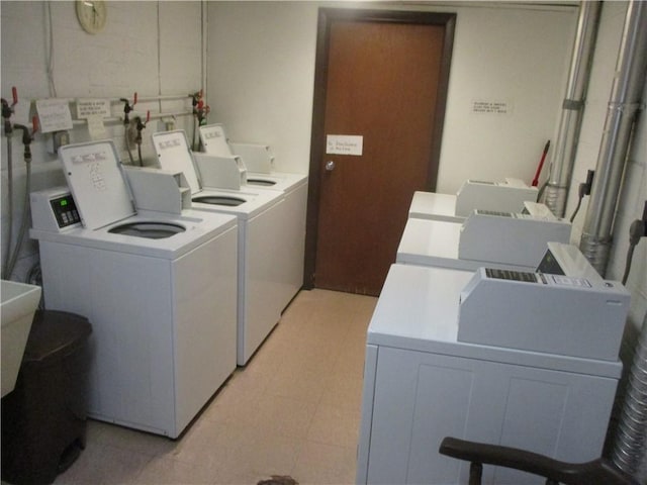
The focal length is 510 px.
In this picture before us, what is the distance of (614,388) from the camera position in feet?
4.54

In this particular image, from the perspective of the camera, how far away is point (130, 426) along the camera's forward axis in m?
2.32

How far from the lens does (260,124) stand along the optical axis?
12.6ft

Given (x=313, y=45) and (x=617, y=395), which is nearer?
(x=617, y=395)

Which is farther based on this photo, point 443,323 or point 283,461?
point 283,461

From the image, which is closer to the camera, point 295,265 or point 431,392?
point 431,392

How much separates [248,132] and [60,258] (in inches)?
78.0

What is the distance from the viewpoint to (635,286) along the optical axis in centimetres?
169

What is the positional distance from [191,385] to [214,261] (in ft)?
1.91

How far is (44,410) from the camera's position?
1929 millimetres

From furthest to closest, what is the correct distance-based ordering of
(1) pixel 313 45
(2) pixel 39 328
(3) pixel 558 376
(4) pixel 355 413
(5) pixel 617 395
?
(1) pixel 313 45 > (4) pixel 355 413 > (2) pixel 39 328 > (5) pixel 617 395 > (3) pixel 558 376

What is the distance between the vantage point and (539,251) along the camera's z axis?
6.86ft

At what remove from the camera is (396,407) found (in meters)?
1.49

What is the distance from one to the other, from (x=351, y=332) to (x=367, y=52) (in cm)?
195

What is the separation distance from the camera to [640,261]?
5.49 ft

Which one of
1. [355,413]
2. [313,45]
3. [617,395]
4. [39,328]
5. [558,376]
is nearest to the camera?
[558,376]

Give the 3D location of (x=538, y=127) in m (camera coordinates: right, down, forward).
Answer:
(1.43, -0.77, 3.39)

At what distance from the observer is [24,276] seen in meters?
2.29

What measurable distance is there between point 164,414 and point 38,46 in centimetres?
172

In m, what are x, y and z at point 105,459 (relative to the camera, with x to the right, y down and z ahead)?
(-0.92, 0.92, 2.15)

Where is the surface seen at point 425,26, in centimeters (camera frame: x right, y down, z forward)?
(69, -146, 342)

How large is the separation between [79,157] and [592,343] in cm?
222

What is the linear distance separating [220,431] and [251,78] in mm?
2523
